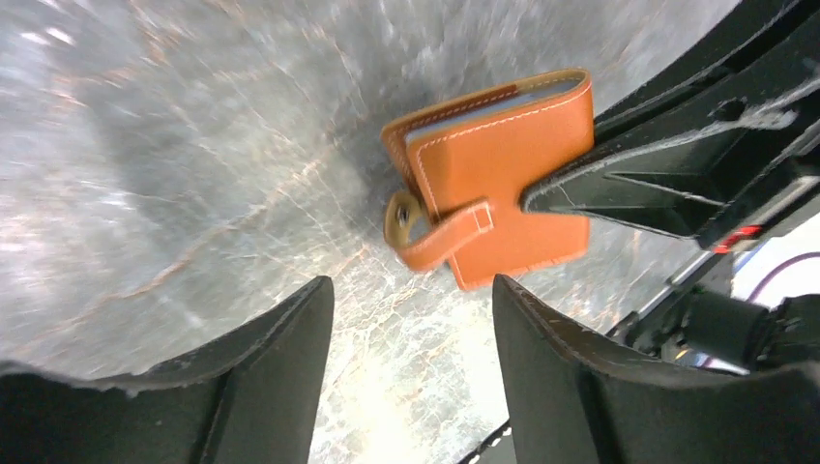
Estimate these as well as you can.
Projected onto the approach axis, the distance from the fingertips to the card holder near (474, 147) comes to 5 centimetres.
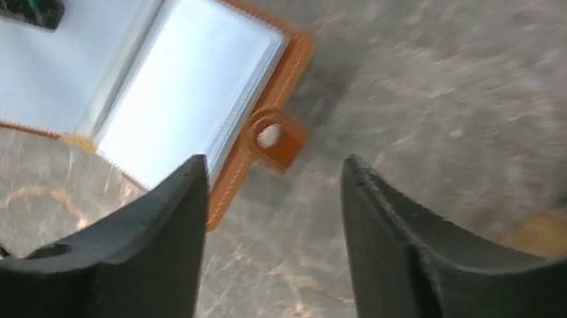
Projected onto the approach axis, the distance from the fingertips to the brown card holder near (277, 155) comes to 4 centimetres.
